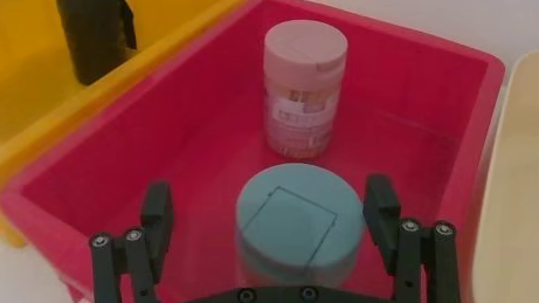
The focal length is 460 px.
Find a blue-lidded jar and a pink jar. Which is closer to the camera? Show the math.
Blue-lidded jar: at (296, 214), depth ≈ 17.5 cm
Pink jar: at (303, 91), depth ≈ 27.1 cm
Comparison: 17.5 < 27.1
Answer: blue-lidded jar
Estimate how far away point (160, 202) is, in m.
0.159
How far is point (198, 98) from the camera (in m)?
0.309
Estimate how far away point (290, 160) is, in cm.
30.8
